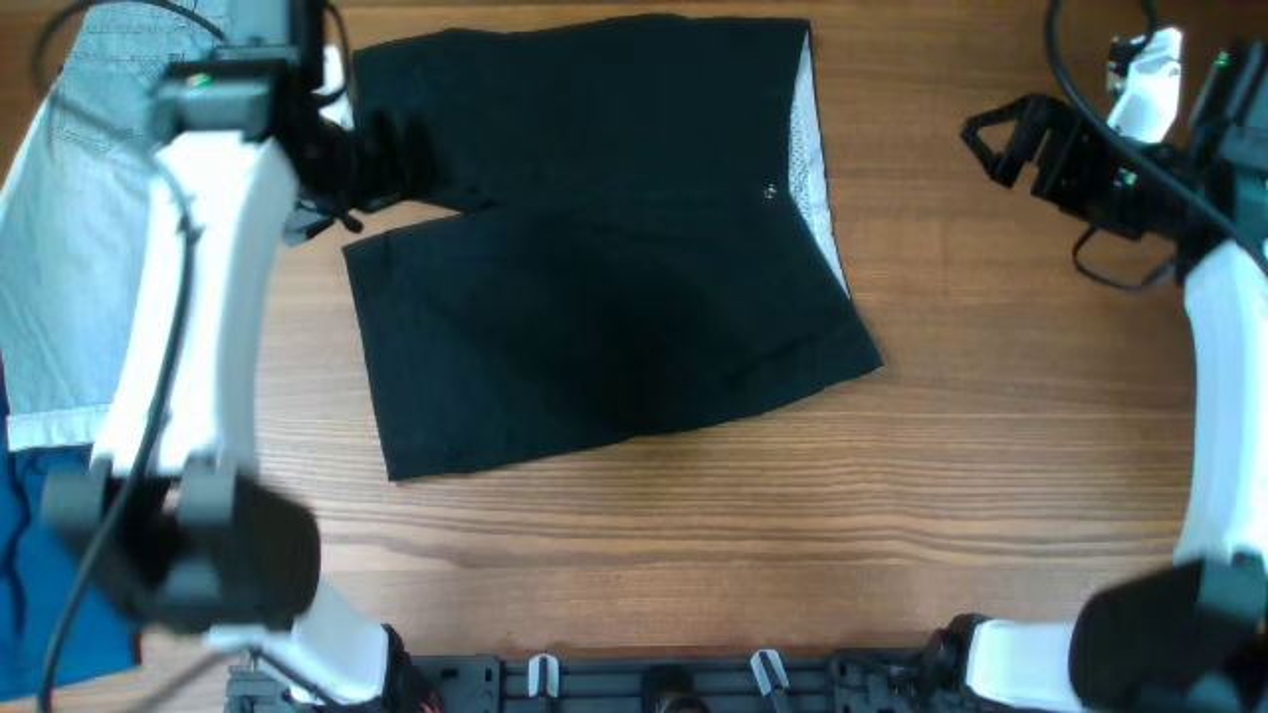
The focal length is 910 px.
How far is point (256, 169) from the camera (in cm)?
48.2
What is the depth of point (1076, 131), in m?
0.619
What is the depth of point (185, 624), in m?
0.491
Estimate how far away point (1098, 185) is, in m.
0.622
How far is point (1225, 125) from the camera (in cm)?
54.9
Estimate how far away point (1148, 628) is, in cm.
42.7
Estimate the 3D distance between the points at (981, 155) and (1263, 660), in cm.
38.0
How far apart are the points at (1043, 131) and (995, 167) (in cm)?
3.8
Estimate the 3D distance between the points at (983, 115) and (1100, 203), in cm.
11.1
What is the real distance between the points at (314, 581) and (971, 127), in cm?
56.3
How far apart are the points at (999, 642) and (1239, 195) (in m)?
0.341
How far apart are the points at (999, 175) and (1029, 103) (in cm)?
5.1
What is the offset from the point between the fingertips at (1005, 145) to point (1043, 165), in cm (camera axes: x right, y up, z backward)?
4.1, -1.1, -2.2
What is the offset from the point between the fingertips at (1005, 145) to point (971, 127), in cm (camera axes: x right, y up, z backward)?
-4.0, 0.5, 3.5
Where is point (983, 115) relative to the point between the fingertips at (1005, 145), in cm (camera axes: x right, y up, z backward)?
-3.5, 1.2, 4.5
